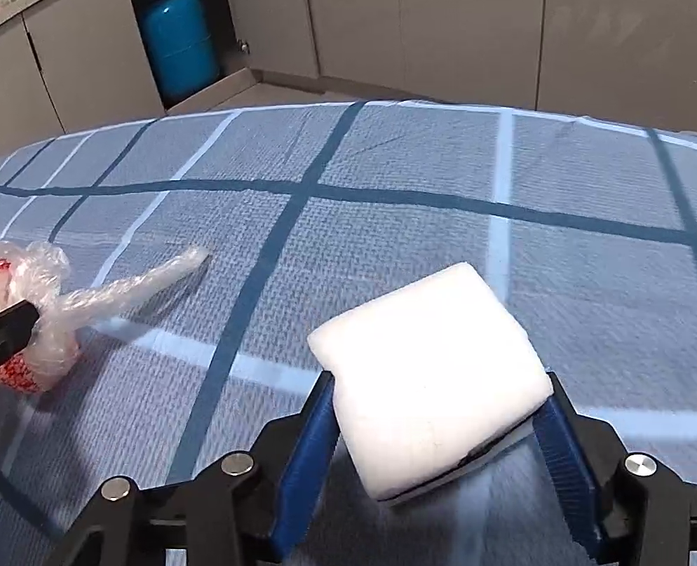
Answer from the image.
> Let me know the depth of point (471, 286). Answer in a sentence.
The camera is 11.9 centimetres from point (471, 286).
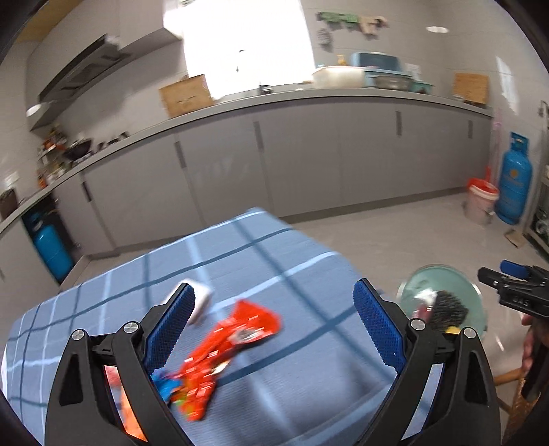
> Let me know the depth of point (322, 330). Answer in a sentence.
The camera is 21.4 centimetres from point (322, 330).
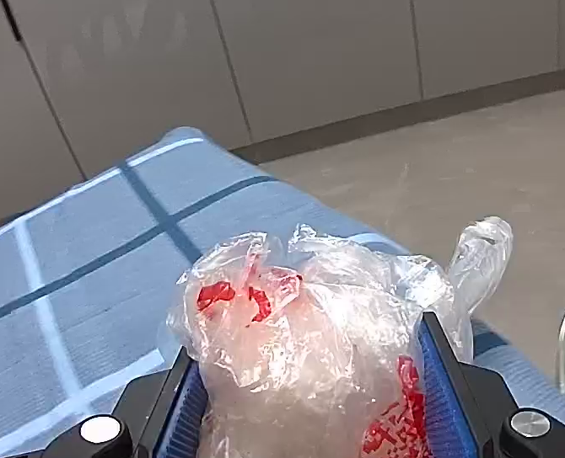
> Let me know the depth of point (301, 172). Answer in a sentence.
The camera is 123.8 centimetres from point (301, 172).
